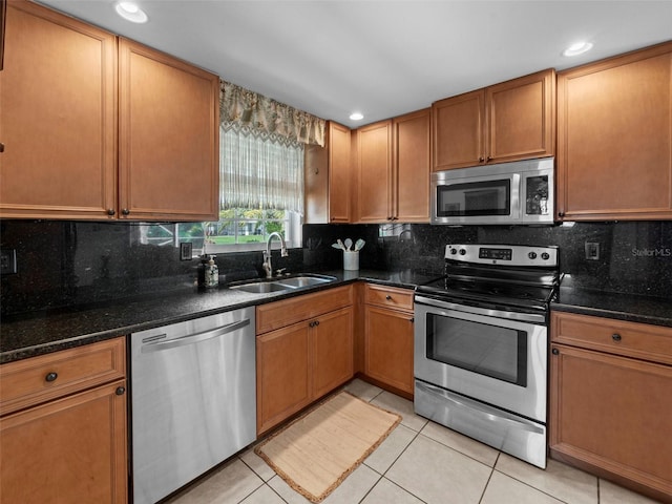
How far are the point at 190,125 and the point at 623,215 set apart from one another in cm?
254

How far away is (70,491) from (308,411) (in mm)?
1363

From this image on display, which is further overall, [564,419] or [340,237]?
[340,237]

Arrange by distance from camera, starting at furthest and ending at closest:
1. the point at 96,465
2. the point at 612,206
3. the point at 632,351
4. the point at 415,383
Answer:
the point at 415,383, the point at 612,206, the point at 632,351, the point at 96,465

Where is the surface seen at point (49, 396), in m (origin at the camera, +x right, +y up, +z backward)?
(-1.05, -0.53, -1.15)

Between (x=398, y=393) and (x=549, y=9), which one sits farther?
(x=398, y=393)

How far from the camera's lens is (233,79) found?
205cm

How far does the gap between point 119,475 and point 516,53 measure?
113 inches

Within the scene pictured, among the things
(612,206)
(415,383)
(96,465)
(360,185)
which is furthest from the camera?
(360,185)

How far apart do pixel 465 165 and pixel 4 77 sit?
2.50m

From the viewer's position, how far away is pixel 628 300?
1785mm

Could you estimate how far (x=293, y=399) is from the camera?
2104mm

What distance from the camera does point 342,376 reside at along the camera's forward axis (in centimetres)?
252

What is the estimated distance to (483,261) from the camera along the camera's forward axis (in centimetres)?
243

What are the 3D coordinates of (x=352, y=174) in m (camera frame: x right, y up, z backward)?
(0.16, 0.75, -3.03)

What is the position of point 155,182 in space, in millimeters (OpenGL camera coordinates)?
(-974, 378, -1697)

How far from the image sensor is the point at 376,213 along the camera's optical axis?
2.88m

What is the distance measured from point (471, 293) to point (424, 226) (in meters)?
0.99

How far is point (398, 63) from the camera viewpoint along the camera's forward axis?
6.10 feet

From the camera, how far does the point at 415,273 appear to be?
2877 mm

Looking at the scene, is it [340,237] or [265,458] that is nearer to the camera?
[265,458]

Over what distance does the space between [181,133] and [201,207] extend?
424 millimetres

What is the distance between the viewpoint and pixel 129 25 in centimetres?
150
